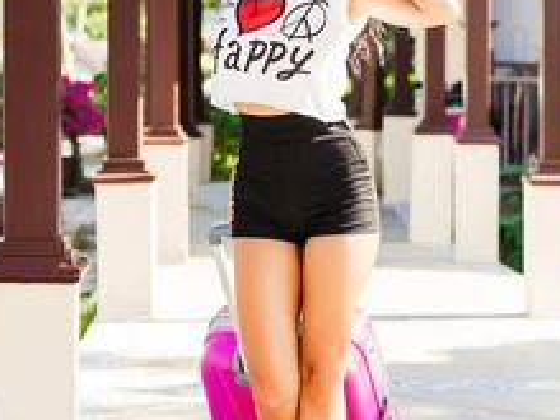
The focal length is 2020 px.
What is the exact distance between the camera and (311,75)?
4621 mm

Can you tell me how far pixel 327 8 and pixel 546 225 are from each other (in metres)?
5.46

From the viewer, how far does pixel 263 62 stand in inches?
183

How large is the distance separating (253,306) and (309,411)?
0.28m

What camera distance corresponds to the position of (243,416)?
514cm

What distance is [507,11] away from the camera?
2243 centimetres

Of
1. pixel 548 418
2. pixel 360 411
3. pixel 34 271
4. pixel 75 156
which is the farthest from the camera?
pixel 75 156

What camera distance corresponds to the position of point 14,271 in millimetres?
5927

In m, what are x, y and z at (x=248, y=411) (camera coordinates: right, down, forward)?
(-0.08, 0.51, 5.12)

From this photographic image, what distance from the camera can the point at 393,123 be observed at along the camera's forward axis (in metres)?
16.6

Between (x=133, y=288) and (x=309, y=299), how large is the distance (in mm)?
5629

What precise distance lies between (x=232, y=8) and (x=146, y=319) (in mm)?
5502

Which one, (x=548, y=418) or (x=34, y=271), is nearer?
(x=34, y=271)

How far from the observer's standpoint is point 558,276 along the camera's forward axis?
992 centimetres

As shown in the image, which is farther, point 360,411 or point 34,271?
point 34,271

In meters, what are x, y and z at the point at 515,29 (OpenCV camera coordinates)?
(2.59, -1.99, 22.24)

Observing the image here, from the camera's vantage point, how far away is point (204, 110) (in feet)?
70.2

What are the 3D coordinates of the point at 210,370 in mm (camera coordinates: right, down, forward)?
(-179, 410, 5152)

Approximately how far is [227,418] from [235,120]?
17.0 m

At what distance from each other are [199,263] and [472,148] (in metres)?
1.88

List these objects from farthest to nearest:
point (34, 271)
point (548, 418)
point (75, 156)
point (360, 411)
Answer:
point (75, 156) → point (548, 418) → point (34, 271) → point (360, 411)

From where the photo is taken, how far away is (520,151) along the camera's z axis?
16.3 meters
